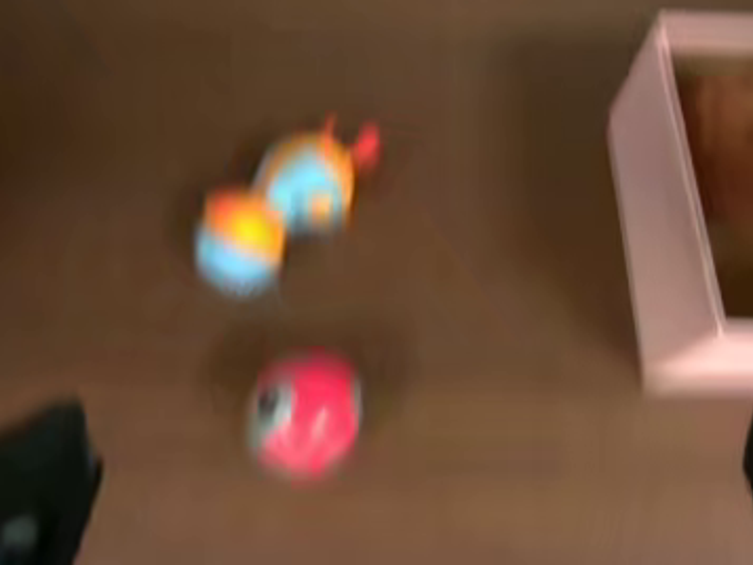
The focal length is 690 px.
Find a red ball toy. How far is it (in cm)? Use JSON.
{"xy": [306, 397], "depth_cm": 33.9}
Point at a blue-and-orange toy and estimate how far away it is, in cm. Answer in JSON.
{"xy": [296, 199], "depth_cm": 40.8}
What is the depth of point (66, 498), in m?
0.09
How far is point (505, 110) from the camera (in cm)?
49.1
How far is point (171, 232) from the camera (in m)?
0.44
